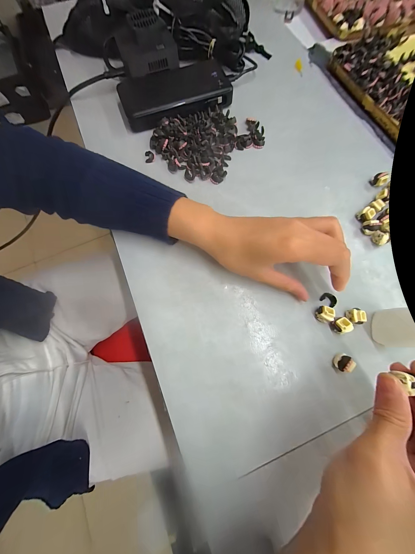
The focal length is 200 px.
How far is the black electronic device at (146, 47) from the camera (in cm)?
28.6
